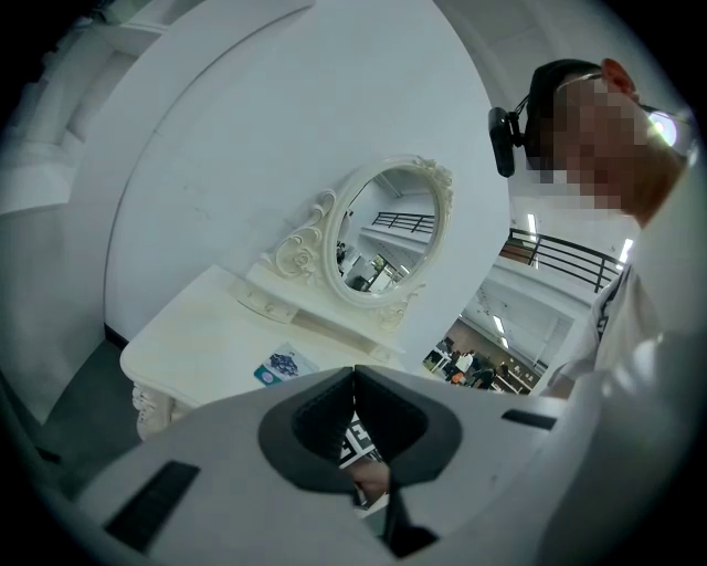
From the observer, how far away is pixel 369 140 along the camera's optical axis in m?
0.502

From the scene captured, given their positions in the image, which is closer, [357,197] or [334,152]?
[334,152]

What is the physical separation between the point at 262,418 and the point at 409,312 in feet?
2.913

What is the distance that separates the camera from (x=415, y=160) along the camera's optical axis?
53.8 centimetres

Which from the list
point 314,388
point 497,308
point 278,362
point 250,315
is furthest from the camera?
point 497,308

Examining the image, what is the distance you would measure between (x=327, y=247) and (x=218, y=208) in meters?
0.399

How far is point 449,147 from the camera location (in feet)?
1.964

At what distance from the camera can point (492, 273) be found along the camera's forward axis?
2682 millimetres

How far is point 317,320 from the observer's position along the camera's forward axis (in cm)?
64.1

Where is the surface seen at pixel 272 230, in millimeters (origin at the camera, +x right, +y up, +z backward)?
(-278, 185, -525)

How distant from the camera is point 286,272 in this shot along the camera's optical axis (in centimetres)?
54.7

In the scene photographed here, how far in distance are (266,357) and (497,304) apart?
489.4cm

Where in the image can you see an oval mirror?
(387, 227)

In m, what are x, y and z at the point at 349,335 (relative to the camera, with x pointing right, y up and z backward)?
(-0.015, -0.219, -0.692)

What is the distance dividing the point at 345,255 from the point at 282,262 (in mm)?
252

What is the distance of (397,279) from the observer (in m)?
0.809

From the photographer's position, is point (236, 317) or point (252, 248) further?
point (252, 248)

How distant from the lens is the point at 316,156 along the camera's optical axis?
1.565ft
